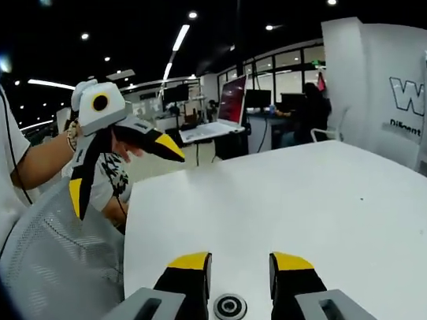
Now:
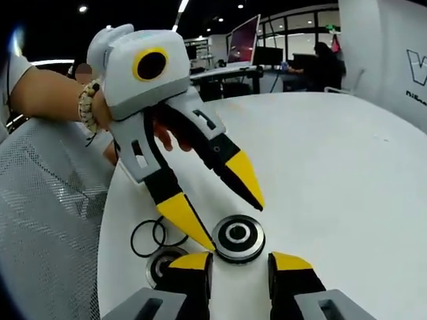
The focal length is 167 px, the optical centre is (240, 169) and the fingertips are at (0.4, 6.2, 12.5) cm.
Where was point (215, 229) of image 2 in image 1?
[215, 302]
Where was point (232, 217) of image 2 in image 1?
[225, 296]
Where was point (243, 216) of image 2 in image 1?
[232, 295]
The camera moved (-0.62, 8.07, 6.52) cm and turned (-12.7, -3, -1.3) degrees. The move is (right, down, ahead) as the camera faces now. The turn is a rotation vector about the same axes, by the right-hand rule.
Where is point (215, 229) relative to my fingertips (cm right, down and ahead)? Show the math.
Same point in image 1: (215, 302)
Lens distortion: too large to triangulate
Depth by eye ≈ 13.1 cm
Right of the camera ≈ -2.1 cm
Down from the camera ≈ 5.0 cm
From the fingertips = (right, down, depth) - fingertips = (-2.1, 5.0, 13.1) - (0.4, 6.2, 12.5) = (-2.5, -1.2, 0.6) cm
Between the fingers? maybe
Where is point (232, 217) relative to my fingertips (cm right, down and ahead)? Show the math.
Same point in image 1: (225, 296)
Lens distortion: too large to triangulate
Depth by eye ≈ 13.8 cm
Right of the camera = (x - centre x) × depth / focal length = (232 - 240) × 13.8 / 167 = -0.7 cm
Down from the camera = (y - centre y) × depth / focal length = (217 - 169) × 13.8 / 167 = 4.0 cm
From the fingertips = (right, down, depth) - fingertips = (-0.7, 4.0, 13.8) - (0.4, 6.2, 12.5) = (-1.1, -2.2, 1.3) cm
Between the fingers? no
